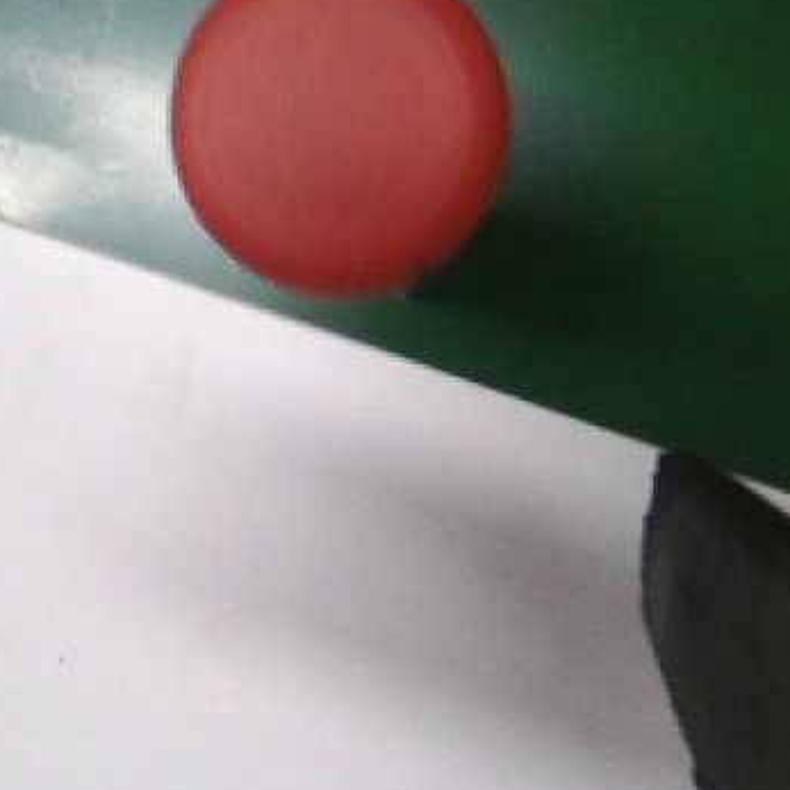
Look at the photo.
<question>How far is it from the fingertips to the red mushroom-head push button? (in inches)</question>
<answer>2.0 inches</answer>
